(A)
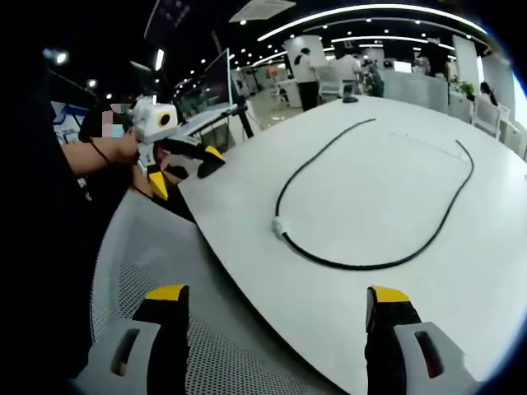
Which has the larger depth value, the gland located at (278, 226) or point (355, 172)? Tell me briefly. Point (355, 172), I'd say.
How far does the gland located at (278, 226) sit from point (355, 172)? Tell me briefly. Roughly 20.2 cm in a straight line.
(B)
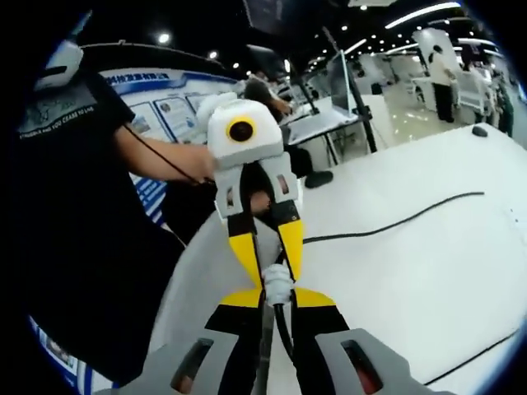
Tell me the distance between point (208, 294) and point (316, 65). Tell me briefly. Straight line: 623.8 cm.
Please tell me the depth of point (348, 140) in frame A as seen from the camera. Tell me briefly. It's about 44.1 cm away.
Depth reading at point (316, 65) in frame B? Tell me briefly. Roughly 416.6 cm from the viewpoint.
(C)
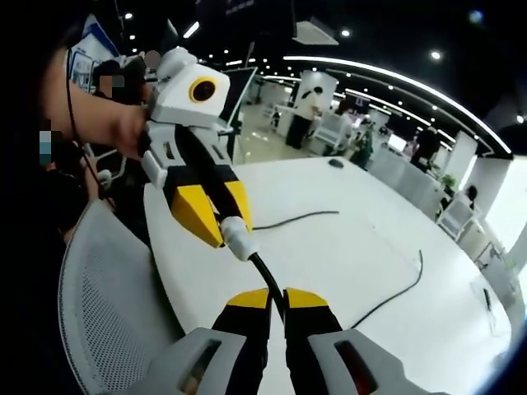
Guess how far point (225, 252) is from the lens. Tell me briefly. Its depth is about 34.4 cm.
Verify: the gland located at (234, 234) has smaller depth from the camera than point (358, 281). Yep.
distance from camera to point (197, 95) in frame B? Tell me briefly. That's 226.8 cm.
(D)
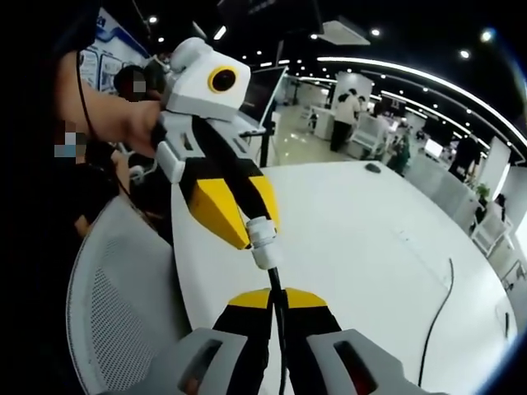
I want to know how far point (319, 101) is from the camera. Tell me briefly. Around 468.4 cm.
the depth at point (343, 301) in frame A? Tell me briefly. Around 16.9 cm.
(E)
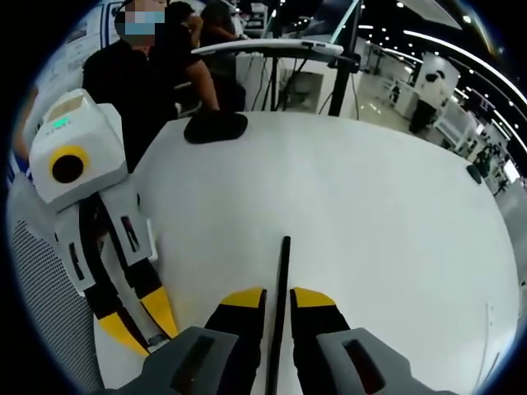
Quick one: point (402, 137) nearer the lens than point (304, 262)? Nope.
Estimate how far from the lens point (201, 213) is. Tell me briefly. I'd estimate 16.5 cm.
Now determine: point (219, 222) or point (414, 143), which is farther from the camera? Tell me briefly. Point (414, 143), it's more distant.
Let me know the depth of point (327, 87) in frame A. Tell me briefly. Roughly 224.4 cm from the viewpoint.
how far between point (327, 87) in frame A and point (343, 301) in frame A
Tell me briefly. Straight line: 299.2 cm.
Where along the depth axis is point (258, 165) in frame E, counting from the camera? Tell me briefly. It's roughly 21.0 cm from the lens.
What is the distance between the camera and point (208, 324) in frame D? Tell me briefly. It's about 21.4 cm away.
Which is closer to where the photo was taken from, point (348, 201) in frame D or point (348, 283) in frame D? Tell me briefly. Should be point (348, 283) in frame D.
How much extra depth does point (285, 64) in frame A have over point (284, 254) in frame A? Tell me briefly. 401.0 cm more distance.
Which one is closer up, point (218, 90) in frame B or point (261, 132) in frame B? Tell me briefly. Point (261, 132) in frame B is nearer.
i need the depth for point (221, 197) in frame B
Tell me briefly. Depth: 16.4 cm.
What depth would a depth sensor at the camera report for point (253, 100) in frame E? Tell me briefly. I'd estimate 125.6 cm.
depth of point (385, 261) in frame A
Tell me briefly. Around 18.4 cm.
